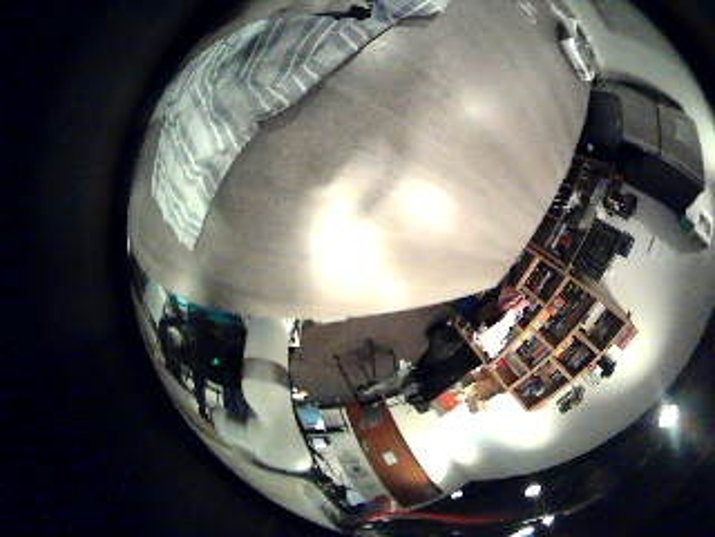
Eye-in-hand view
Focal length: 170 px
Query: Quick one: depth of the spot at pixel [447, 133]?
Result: 18.9 cm.
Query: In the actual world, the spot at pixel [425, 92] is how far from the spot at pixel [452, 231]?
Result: 20.1 cm.
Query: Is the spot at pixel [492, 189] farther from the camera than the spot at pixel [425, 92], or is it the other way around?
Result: The spot at pixel [492, 189].
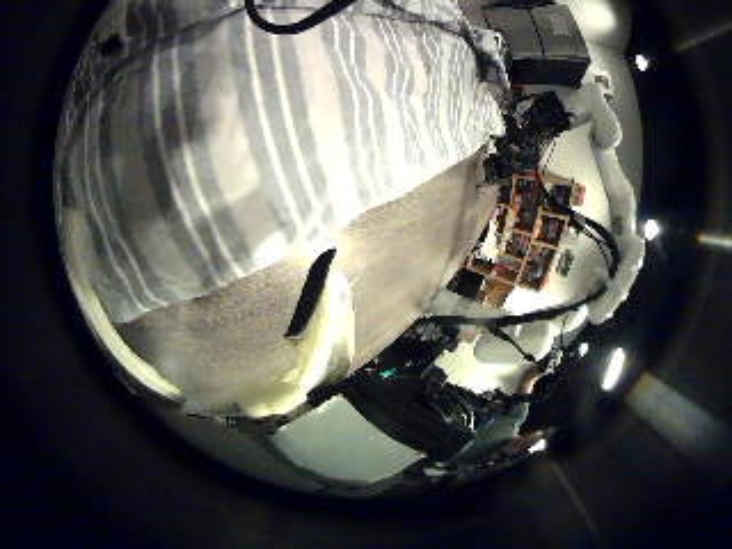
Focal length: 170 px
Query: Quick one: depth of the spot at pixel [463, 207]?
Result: 35.7 cm.
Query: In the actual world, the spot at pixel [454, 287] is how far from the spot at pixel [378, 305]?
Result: 249.5 cm.
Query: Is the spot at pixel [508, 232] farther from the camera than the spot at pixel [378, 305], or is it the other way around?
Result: The spot at pixel [508, 232].
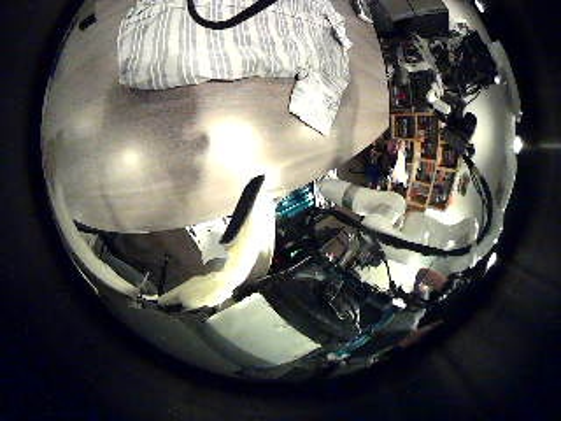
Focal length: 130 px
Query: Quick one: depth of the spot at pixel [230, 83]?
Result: 24.8 cm.
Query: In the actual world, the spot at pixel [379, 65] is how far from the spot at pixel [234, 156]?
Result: 90.3 cm.
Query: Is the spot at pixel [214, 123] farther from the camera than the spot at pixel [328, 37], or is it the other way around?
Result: The spot at pixel [328, 37].
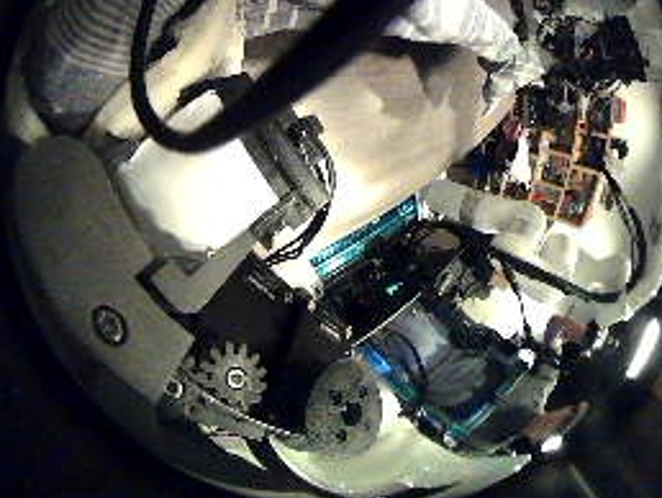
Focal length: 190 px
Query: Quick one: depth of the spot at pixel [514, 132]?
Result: 94.9 cm.
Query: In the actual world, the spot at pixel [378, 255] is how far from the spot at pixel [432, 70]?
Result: 43.8 cm.
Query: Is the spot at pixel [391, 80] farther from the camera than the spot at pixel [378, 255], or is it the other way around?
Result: The spot at pixel [378, 255].
